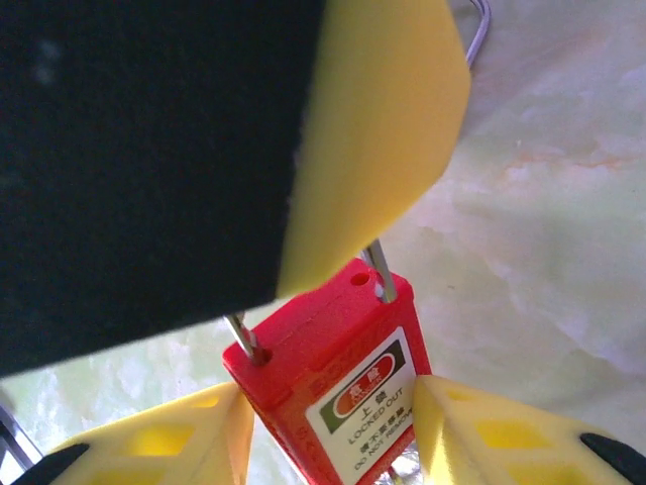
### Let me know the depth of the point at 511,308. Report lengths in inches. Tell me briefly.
About 4.9 in.

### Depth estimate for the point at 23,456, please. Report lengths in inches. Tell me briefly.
It's roughly 10.3 in from the lens.

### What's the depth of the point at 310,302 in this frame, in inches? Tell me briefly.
The point at 310,302 sits about 3.3 in away.

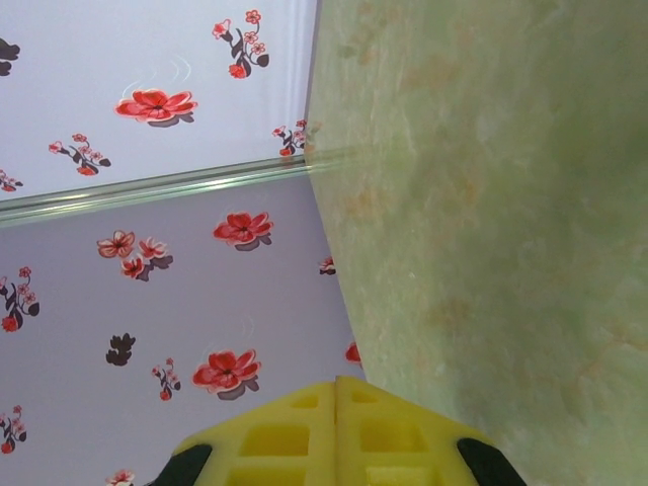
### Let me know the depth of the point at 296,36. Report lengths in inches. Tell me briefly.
About 21.9 in.

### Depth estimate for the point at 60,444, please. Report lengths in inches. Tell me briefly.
It's roughly 24.9 in from the lens.

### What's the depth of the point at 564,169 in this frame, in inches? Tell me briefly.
The point at 564,169 sits about 7.1 in away.

